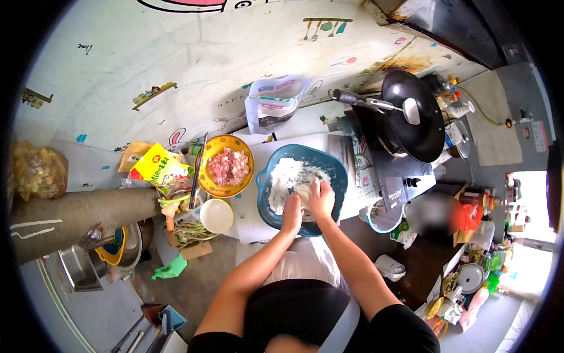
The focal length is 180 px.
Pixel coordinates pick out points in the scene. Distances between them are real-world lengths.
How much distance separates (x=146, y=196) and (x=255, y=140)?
41.1 cm

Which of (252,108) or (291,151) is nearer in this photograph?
(252,108)

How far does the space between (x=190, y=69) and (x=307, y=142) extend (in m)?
0.445

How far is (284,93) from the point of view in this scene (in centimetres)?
44.7

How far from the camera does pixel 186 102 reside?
0.297 metres

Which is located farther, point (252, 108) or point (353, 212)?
point (353, 212)

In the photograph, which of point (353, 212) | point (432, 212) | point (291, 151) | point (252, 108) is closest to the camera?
point (252, 108)

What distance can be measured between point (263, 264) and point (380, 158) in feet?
1.715

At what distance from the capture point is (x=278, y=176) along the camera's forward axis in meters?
0.589

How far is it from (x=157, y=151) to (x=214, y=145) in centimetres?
19.9

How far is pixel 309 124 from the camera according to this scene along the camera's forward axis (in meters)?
0.623

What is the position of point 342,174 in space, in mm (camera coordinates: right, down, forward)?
(178, -36, 541)

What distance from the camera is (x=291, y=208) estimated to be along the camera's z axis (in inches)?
17.99

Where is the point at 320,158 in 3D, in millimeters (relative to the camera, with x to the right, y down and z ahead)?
(113, -87, 557)

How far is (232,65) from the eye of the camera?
0.253 m

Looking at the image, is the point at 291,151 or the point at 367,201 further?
the point at 367,201

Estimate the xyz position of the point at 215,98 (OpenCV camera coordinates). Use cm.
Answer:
(-15.3, -19.4, 34.7)

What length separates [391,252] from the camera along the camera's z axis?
1345 millimetres

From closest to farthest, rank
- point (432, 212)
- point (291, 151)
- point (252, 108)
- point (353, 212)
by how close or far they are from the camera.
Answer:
point (252, 108) → point (291, 151) → point (353, 212) → point (432, 212)

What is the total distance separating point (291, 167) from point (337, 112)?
0.283 meters

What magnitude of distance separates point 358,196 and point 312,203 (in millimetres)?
264

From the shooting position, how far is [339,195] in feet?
1.793

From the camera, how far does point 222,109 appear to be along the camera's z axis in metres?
0.417
